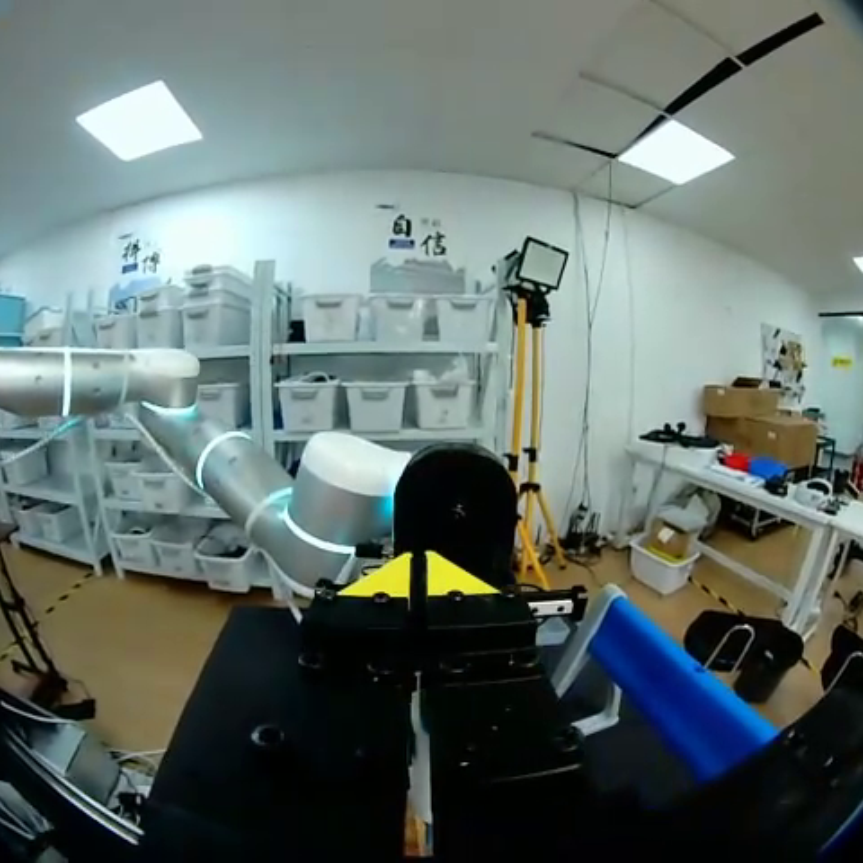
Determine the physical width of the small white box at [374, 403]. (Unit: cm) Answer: 24.6 cm
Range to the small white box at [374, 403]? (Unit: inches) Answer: 67.3 in
